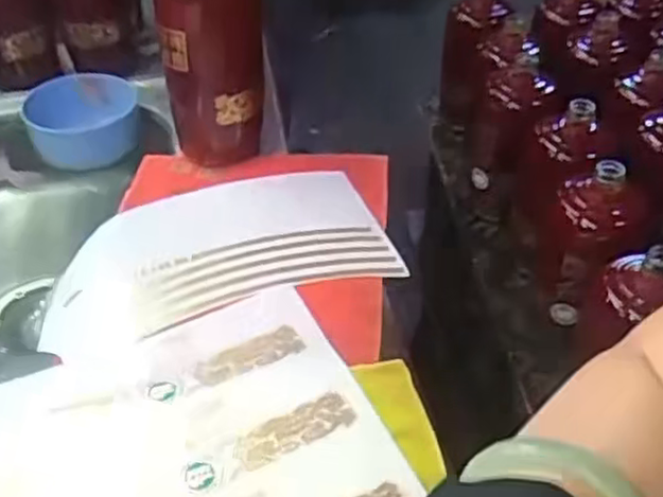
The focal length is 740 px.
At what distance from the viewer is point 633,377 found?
325 mm

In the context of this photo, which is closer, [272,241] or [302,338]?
[302,338]

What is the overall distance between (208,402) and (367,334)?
0.116 meters

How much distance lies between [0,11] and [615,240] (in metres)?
0.623

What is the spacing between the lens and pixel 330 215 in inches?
23.39

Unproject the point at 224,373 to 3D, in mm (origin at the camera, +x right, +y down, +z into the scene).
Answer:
(-68, 80, 467)

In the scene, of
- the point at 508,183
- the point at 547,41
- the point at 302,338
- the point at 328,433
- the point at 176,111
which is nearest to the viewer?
the point at 328,433

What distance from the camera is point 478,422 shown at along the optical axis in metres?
0.894

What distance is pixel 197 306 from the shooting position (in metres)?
0.512

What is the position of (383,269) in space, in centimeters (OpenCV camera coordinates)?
(3.8, 1.5, 54.1)

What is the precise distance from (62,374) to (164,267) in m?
0.107

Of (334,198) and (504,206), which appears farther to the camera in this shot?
(504,206)

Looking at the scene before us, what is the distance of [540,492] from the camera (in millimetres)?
257

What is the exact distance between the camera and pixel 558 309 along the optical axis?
68.4 centimetres

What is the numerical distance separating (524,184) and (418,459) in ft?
1.413

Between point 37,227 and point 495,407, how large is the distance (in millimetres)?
561

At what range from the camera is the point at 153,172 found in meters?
0.625

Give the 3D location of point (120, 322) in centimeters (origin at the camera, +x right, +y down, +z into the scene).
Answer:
(-14.5, 5.1, 49.7)

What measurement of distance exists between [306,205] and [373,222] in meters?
0.064

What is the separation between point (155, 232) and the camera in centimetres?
56.8

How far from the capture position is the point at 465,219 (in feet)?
2.881

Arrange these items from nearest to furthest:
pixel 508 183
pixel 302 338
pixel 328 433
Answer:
pixel 328 433 → pixel 302 338 → pixel 508 183

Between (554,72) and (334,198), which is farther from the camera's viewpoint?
(554,72)
